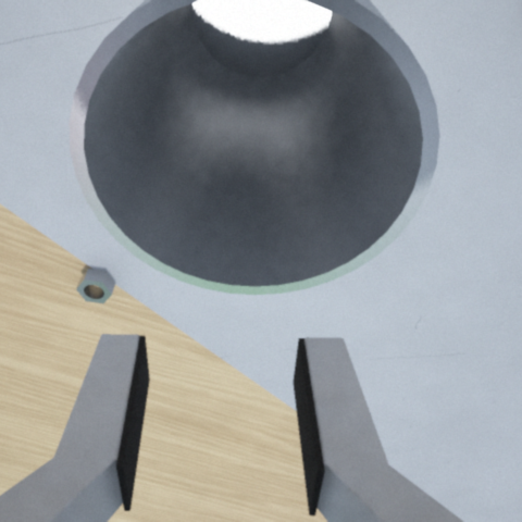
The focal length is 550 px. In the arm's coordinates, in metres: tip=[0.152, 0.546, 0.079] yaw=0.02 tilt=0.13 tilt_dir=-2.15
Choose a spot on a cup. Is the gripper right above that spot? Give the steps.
Cup: pixel (255, 139)
Where the gripper would land: (254, 39)
Offset right in the picture ≈ 0.002 m
Offset up in the picture ≈ -0.018 m
Picture right, in the arm's axes = (cos(yaw), sin(yaw)) = (cos(0.02), sin(0.02)) = (1.000, 0.020)
Picture up, in the arm's axes = (-sin(yaw), cos(yaw)) = (-0.020, 1.000)
Move = offset right × picture right + offset up × picture up = 0.002 × (1.000, 0.020) + (-0.018) × (-0.020, 1.000) = (0.002, -0.018) m
Target = tip + move = (0.152, 0.546) + (0.002, -0.018) = (0.154, 0.528) m
Length of the move = √(0.002² + (-0.018)²) = 0.018 m
Lined up (within 0.02 m)? 0.018 < 0.02, so yes
